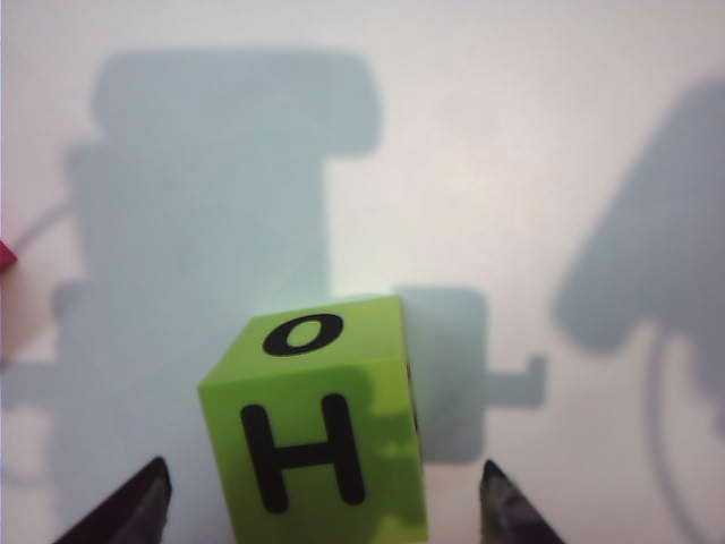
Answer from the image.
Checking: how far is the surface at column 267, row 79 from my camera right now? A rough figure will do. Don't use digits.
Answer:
Fifteen centimetres.
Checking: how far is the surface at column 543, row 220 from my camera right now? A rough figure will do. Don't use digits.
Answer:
Sixteen centimetres.
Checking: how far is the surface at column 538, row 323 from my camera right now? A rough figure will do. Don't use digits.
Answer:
Seventeen centimetres.
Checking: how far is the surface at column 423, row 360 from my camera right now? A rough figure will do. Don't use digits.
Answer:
Seventeen centimetres.
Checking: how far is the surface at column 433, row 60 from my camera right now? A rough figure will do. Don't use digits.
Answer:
Fifteen centimetres.
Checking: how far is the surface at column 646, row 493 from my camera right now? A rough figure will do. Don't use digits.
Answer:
Eighteen centimetres.
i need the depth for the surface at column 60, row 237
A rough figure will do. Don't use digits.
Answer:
Seventeen centimetres.
